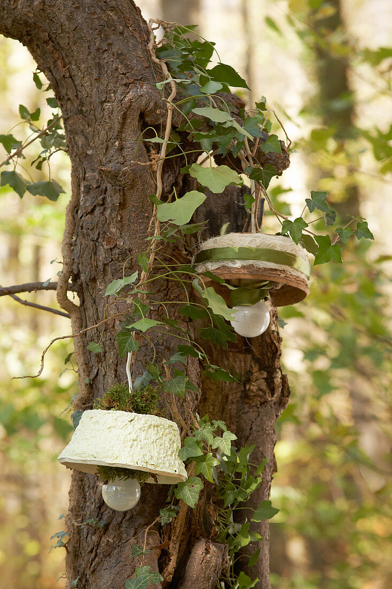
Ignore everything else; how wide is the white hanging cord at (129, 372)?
0.5cm
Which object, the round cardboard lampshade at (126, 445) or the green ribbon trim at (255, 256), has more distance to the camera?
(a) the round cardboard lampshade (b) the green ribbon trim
b
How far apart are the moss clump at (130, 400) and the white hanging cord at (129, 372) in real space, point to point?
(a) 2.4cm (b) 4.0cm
b
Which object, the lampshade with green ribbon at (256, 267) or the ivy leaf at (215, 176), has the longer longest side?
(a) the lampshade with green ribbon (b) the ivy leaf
a
